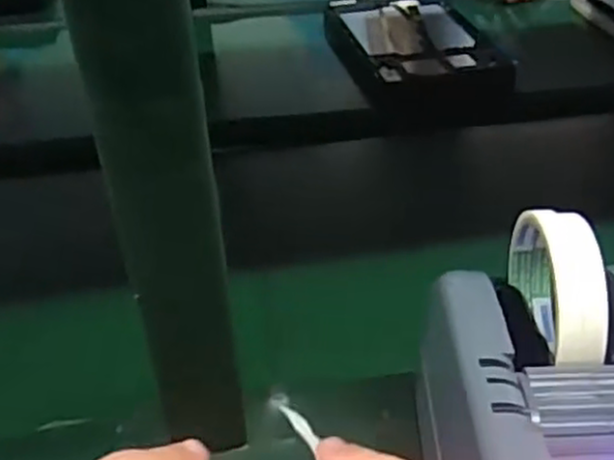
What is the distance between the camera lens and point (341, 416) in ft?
1.432

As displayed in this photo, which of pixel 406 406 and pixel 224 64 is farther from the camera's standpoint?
pixel 224 64

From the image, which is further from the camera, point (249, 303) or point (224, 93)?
point (224, 93)

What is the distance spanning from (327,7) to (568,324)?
70.2 centimetres

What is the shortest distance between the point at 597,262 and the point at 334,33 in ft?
2.081

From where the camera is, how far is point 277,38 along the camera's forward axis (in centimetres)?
100.8

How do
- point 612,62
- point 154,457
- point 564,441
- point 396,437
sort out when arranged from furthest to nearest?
point 612,62, point 396,437, point 564,441, point 154,457

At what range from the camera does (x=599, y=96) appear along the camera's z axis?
103.9 cm

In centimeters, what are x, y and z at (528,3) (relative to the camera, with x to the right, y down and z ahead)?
(31.0, -31.8, 99.7)

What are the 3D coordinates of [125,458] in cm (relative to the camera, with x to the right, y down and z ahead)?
(-5.3, 6.7, 22.4)

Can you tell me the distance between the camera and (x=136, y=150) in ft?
0.963

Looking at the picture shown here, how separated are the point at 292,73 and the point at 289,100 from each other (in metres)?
0.037

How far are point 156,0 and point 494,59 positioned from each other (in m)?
0.585

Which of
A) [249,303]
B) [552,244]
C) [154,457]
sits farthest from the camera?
[249,303]

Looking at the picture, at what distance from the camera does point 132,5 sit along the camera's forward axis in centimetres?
25.8

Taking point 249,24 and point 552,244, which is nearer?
point 552,244

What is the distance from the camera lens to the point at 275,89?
1032 millimetres

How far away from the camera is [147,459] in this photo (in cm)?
22.5

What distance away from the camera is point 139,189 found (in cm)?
30.4

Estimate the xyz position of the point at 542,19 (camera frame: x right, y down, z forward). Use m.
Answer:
(0.331, -0.295, 0.999)

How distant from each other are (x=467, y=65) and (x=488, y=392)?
1.793 ft

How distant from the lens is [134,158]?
29.6 centimetres

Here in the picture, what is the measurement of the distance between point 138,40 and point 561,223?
192 millimetres
